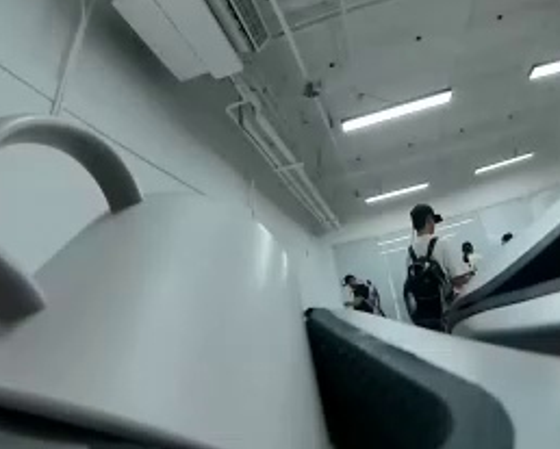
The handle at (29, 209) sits 1.25 metres from the camera.
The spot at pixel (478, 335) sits 0.11 metres from the camera.
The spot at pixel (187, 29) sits 1.91 metres from the camera.
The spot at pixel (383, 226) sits 6.57 metres from the camera.
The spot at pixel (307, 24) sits 2.53 metres from the camera.
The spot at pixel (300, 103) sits 4.28 metres from the camera.
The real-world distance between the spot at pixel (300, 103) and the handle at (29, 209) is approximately 3.72 metres.
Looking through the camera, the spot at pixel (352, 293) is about 5.71 metres away.
